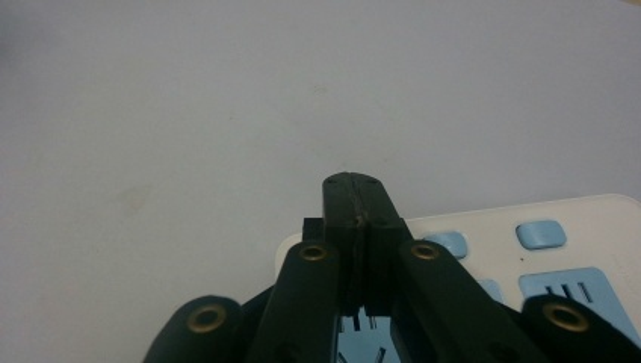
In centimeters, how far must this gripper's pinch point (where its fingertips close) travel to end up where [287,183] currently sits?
9.1

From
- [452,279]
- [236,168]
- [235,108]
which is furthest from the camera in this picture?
[235,108]

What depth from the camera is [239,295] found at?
0.550 ft

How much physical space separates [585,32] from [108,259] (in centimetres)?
35.9

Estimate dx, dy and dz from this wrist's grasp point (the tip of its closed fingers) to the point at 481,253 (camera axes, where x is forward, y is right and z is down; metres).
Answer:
(0.026, 0.060, 0.022)

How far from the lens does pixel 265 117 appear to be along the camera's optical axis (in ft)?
0.75

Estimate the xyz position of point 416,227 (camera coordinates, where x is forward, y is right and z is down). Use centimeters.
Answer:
(14.7, 4.4, 2.0)

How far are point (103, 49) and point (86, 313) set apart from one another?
0.23 meters

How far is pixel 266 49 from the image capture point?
26.5cm

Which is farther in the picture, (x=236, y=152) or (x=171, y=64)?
(x=171, y=64)

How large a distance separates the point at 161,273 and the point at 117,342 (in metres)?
0.04

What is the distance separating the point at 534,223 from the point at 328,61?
179mm

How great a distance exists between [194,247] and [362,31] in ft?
0.68

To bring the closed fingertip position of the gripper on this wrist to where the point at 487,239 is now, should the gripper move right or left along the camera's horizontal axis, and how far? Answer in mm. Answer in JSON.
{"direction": "right", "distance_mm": 64}

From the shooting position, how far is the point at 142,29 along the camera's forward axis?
0.30m

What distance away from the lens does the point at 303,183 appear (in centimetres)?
19.8

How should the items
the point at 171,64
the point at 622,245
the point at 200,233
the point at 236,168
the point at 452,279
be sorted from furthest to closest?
the point at 171,64, the point at 236,168, the point at 200,233, the point at 622,245, the point at 452,279

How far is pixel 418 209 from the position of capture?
0.601ft

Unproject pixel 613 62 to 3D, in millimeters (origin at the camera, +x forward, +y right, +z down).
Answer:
(225, 203, -83)

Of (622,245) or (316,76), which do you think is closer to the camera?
(622,245)

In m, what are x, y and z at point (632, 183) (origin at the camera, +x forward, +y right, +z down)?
(0.179, 0.172, 0.001)

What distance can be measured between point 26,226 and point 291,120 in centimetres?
17.7

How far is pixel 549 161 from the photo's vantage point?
19.1 cm

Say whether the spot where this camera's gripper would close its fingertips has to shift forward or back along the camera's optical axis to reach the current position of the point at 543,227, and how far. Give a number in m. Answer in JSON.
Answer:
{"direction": "forward", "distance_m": 0.027}

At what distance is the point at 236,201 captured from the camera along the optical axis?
19.6 cm

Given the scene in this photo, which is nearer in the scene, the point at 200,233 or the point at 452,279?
the point at 452,279

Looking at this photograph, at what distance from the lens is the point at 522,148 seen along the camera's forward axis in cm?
19.7
